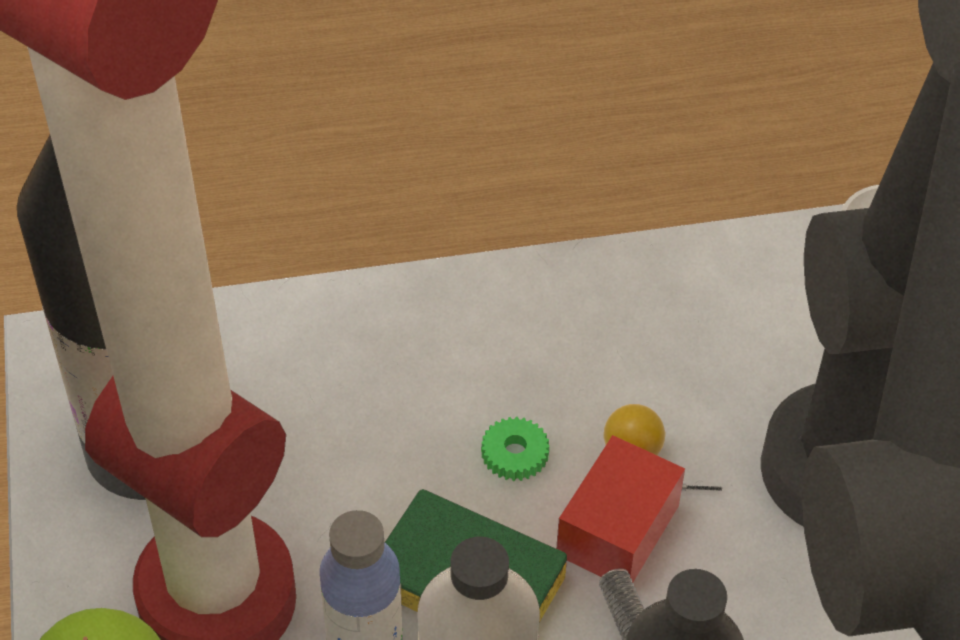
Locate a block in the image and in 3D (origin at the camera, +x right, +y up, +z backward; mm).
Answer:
(620, 509), at (86, -116, -1085)

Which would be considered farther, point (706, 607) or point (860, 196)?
point (860, 196)

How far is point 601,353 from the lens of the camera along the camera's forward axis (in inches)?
47.87

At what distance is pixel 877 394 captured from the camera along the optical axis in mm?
1038

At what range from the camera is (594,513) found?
1.08 m

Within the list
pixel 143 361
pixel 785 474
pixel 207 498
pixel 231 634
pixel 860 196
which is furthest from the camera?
pixel 860 196

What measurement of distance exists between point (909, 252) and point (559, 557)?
295mm

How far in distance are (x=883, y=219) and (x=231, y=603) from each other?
43.4 cm

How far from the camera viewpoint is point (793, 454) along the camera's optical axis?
3.679ft

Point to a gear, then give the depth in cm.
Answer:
[510, 460], 114.6 cm

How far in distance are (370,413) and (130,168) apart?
1.483 ft

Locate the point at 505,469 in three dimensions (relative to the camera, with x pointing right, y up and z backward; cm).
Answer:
(1.6, -9.6, -114.2)

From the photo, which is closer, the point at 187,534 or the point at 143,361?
the point at 143,361

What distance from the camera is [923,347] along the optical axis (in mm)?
743

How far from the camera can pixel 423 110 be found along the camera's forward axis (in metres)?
2.45

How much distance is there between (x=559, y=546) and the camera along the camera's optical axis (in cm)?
110.3

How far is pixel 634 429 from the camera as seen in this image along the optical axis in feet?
3.70

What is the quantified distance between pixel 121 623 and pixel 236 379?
0.788 feet

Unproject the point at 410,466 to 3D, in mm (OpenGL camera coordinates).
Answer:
(-45, -95, -1155)
